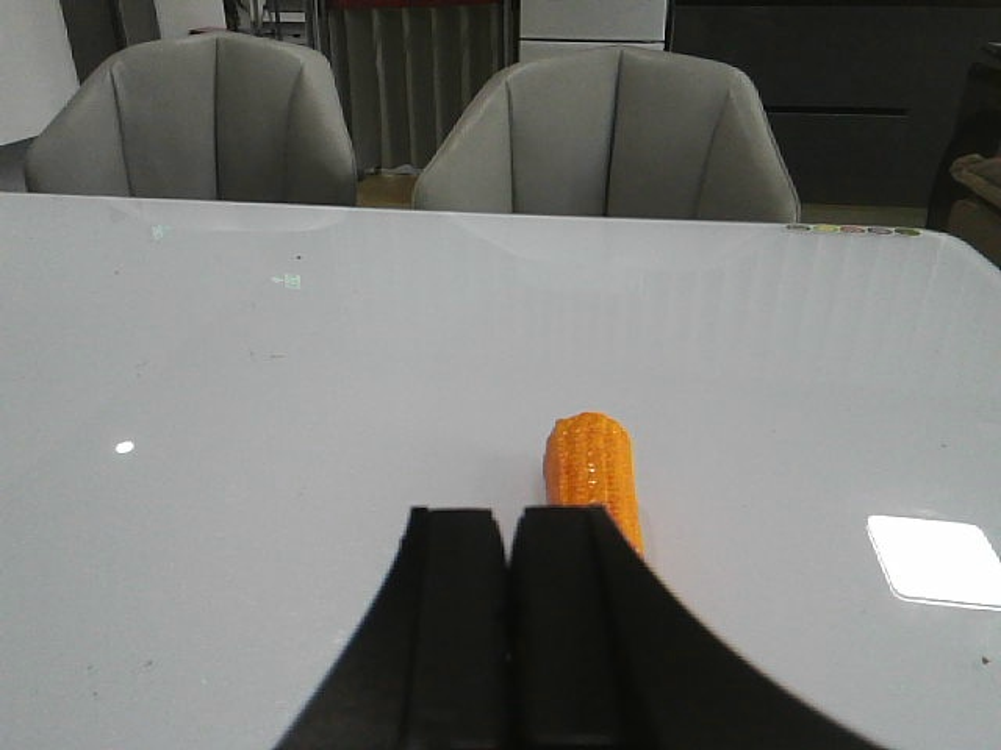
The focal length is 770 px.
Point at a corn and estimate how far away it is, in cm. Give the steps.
Pixel: (596, 474)
Opposite edges: (547, 492), (635, 482)
Apparent size = √((635 - 547)² + (492 - 482)²) = 89 px
Actual size ≈ 4.4 cm
Distance from the camera = focal length × actual size / apparent size = 770 × 4.4 / 89 = 38.1 cm
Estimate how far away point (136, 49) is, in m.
1.17
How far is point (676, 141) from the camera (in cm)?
100.9
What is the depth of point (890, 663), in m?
0.32
